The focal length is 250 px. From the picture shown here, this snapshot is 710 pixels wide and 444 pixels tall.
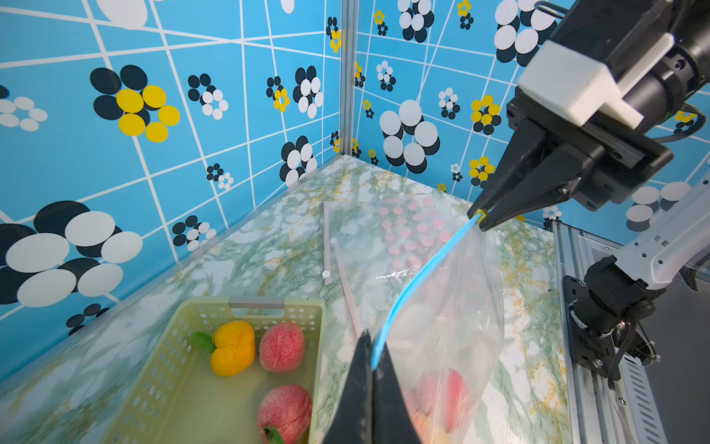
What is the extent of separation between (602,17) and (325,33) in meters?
0.756

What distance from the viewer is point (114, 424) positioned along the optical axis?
0.867 feet

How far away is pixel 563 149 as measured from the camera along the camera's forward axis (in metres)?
0.163

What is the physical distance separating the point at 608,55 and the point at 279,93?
2.189 feet

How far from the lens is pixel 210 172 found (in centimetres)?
54.5

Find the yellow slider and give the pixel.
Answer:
(480,211)

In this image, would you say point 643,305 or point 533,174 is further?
point 643,305

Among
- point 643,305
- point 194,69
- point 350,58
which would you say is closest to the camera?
point 643,305

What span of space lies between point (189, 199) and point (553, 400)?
0.744 m

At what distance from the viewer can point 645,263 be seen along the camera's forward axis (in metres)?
0.376

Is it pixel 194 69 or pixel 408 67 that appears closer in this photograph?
pixel 194 69

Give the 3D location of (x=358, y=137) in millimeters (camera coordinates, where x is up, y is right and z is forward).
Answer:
(258, -30, 960)

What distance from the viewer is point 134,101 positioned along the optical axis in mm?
394

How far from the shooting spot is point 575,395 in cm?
40.4

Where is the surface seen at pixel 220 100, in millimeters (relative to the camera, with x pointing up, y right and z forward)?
(212, -303, 516)

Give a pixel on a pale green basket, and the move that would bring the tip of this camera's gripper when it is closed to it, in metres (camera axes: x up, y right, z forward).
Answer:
(319, 319), offset (-0.114, -0.075, 0.302)

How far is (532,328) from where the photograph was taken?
481 mm

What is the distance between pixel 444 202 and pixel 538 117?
1.973 ft

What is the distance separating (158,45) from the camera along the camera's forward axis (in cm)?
39.6
